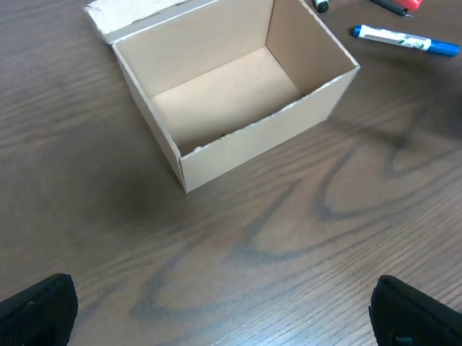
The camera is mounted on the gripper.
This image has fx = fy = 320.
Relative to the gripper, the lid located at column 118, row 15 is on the left.
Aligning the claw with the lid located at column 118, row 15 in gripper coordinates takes 13.2 cm left and 8.0 cm up.
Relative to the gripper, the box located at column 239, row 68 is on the right.
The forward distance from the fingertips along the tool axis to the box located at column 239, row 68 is 35.8 cm.
